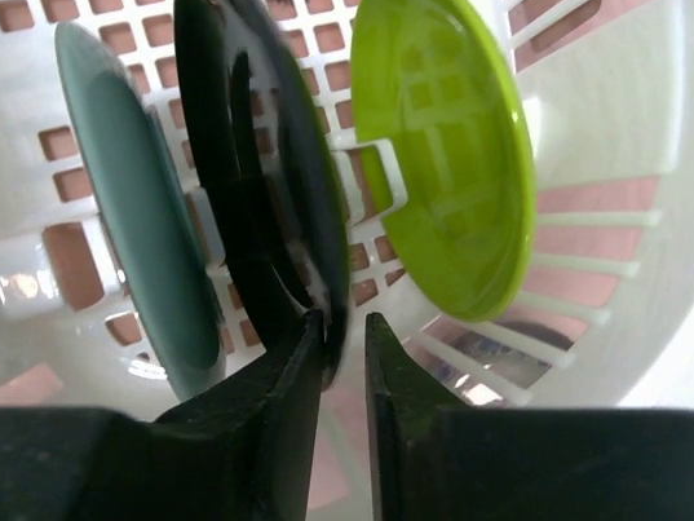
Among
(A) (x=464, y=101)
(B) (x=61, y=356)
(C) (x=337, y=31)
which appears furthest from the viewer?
(C) (x=337, y=31)

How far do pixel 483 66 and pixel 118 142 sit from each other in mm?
110

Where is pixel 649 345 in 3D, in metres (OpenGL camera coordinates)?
(0.100, -0.028, -0.164)

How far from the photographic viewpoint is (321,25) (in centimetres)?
28.8

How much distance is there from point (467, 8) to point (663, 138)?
0.333 ft

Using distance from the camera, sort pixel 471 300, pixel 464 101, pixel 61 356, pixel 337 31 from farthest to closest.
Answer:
pixel 337 31 → pixel 61 356 → pixel 471 300 → pixel 464 101

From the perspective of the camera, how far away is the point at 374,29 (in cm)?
22.7

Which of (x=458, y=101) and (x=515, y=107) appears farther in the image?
(x=458, y=101)

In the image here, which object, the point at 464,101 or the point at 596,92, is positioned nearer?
the point at 464,101

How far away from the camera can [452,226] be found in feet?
0.76

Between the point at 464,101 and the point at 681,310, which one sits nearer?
the point at 681,310

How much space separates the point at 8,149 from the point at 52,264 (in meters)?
0.07

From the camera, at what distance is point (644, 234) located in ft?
0.63

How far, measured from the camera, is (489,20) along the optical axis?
0.962ft

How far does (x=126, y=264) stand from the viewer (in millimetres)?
132

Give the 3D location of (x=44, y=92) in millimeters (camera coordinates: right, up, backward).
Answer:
(-155, 86, -262)

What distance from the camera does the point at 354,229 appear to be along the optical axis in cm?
29.7

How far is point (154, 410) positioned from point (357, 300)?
0.22 meters

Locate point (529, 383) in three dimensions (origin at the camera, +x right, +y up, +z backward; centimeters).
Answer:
(6.8, -4.6, -18.8)

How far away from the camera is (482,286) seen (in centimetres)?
20.5

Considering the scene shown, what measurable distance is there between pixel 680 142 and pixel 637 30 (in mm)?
55

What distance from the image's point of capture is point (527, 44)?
276mm

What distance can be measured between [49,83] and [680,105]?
0.29 m
